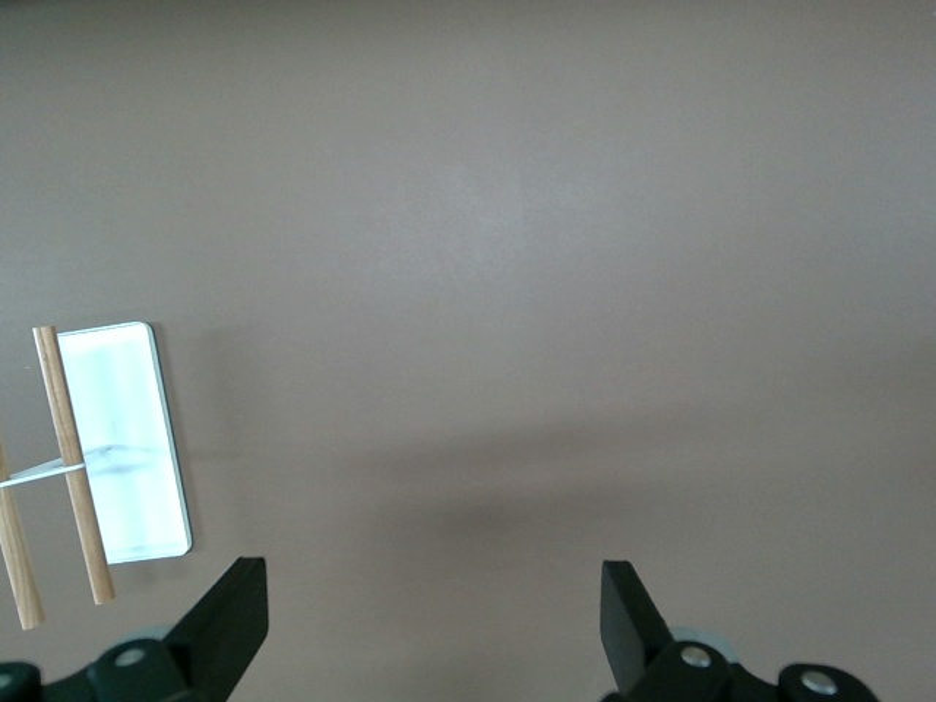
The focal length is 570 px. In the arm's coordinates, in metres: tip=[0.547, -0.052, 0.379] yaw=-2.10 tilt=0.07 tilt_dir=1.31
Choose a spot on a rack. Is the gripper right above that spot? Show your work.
Rack: at (78, 468)
Going straight down, the gripper lands at: (489, 379)
Offset right in the image ≈ -0.338 m
Offset up in the image ≈ -0.055 m
Image right, in the arm's axes = (cos(yaw), sin(yaw)) = (cos(-2.10), sin(-2.10)) = (-0.505, -0.863)
Image up, in the arm's axes = (-sin(yaw), cos(yaw)) = (0.863, -0.505)
Move = offset right · image right + offset up · image up = -0.338 · (-0.505, -0.863) + (-0.055) · (0.863, -0.505) = (0.123, 0.319) m
Goal = tip + move = (0.547, -0.052) + (0.123, 0.319) = (0.670, 0.267) m
Length of the move = √(0.123² + 0.319²) = 0.342 m
Lined up (within 0.02 m)? 0.342 ≥ 0.02, so no
